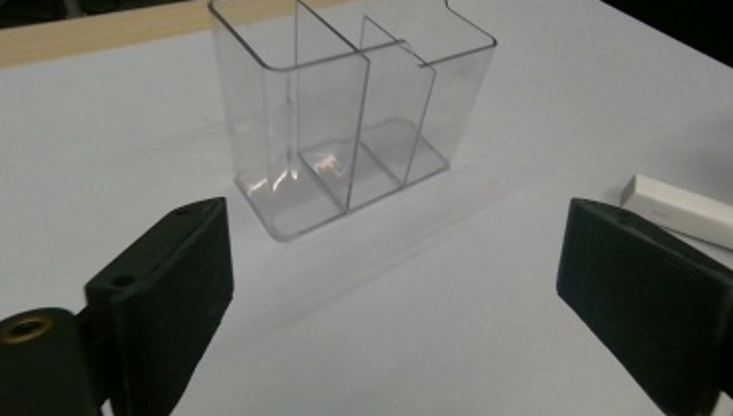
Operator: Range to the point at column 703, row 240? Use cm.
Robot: The distance between the lens and the point at column 703, row 240 is 26 cm.
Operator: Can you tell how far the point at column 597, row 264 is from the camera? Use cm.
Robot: The camera sees the point at column 597, row 264 at a depth of 9 cm.
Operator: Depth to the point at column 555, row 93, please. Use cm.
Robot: Seen from the camera, the point at column 555, row 93 lies at a depth of 36 cm.
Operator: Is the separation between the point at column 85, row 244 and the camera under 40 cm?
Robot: Yep
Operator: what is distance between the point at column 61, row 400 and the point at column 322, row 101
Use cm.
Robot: The point at column 61, row 400 and the point at column 322, row 101 are 14 cm apart.
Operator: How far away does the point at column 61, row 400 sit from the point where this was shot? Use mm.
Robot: The distance between the lens and the point at column 61, row 400 is 49 mm.
